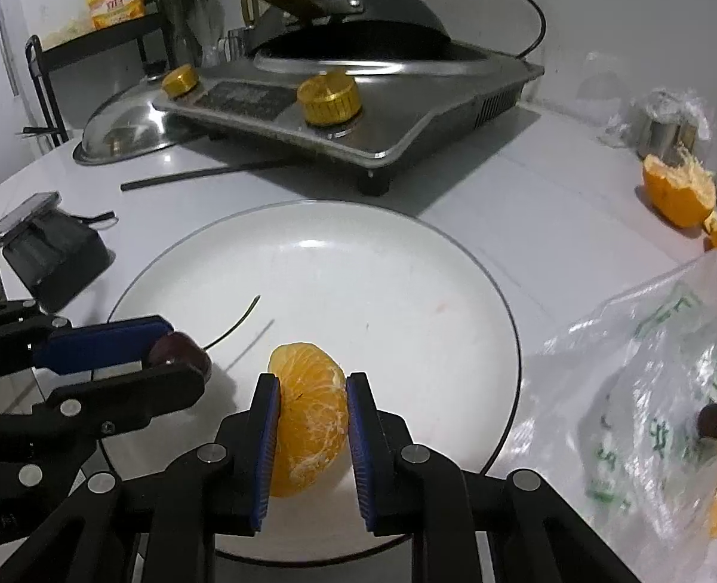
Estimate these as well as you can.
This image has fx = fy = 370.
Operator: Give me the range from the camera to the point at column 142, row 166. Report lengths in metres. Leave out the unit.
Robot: 0.351
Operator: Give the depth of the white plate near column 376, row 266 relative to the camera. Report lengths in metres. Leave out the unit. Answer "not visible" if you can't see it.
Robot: 0.201
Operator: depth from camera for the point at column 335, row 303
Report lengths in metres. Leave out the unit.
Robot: 0.191
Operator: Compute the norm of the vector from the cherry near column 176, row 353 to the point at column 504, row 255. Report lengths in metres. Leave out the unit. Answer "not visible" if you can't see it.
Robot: 0.203
